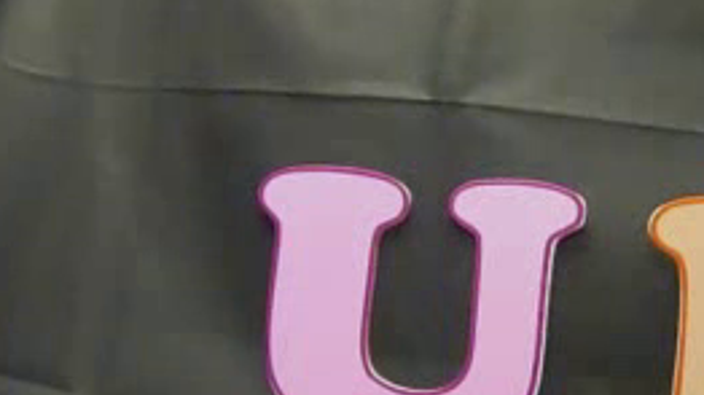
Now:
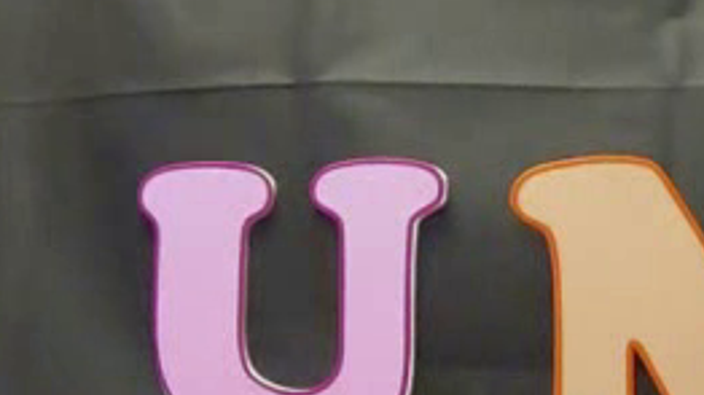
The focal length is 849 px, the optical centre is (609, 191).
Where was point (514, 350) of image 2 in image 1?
[631, 362]
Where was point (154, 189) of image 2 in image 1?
[278, 187]
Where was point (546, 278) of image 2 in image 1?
[673, 300]
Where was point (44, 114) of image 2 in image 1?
[150, 99]
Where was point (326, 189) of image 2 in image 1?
[465, 204]
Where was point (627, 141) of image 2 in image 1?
out of view
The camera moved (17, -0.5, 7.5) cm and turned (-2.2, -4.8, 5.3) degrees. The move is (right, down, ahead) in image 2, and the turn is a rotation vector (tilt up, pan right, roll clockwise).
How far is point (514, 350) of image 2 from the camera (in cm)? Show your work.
Same point in image 1: (631, 362)
Lens distortion: too large to triangulate
Estimated depth ≈ 65.1 cm
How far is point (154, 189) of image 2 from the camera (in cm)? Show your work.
Same point in image 1: (278, 187)
Lens distortion: too large to triangulate
Estimated depth ≈ 70.9 cm
